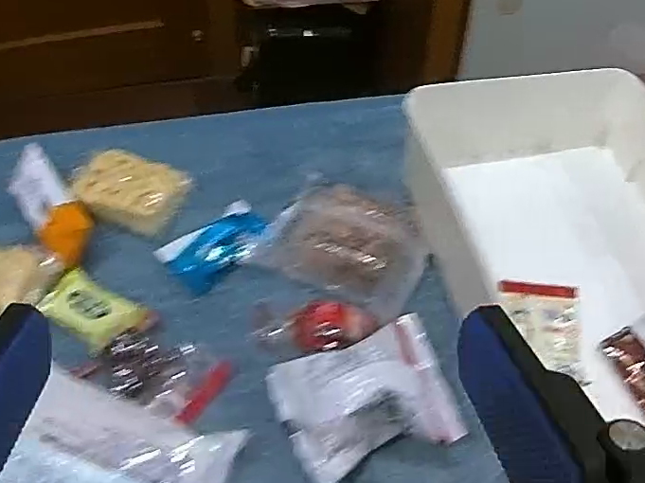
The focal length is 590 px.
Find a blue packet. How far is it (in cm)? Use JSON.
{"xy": [209, 252], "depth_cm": 43.4}
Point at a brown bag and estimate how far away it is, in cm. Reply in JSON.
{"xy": [347, 250], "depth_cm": 40.8}
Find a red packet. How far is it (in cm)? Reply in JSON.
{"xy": [640, 370], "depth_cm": 33.2}
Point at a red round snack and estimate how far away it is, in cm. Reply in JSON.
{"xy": [323, 328], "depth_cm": 37.3}
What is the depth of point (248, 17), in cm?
131.2
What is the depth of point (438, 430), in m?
0.305
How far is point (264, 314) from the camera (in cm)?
41.3
